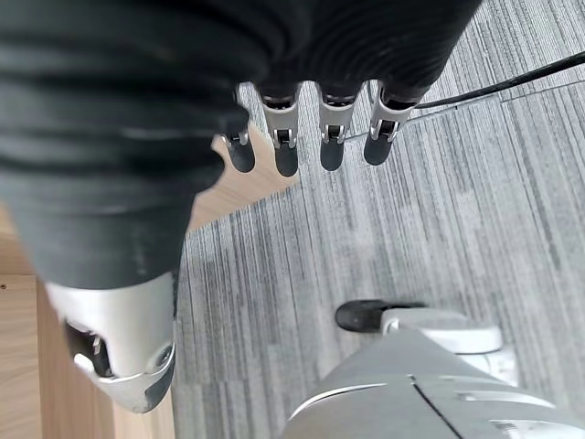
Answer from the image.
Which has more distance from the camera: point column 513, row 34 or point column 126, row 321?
Point column 513, row 34 is the more distant one.
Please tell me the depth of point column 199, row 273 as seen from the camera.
The depth is 26.1 inches.
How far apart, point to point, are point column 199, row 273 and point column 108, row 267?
I get 24.6 inches.
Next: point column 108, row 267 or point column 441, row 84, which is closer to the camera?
Going with point column 108, row 267.
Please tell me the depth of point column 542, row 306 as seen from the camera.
Looks like 18.2 inches.
